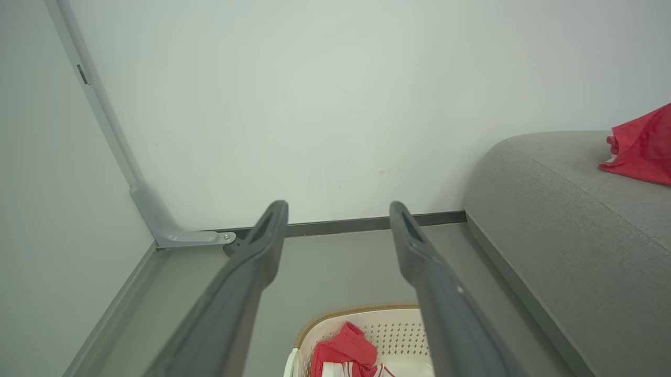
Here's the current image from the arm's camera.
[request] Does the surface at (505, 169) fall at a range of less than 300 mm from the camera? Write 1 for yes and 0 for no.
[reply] 0
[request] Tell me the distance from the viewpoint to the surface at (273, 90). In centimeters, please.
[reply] 56 cm
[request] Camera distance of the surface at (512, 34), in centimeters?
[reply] 54 cm
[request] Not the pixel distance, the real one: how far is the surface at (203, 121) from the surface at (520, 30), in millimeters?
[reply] 744 mm
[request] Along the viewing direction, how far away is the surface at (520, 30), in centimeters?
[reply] 54 cm
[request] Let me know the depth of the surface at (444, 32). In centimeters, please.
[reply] 53 cm
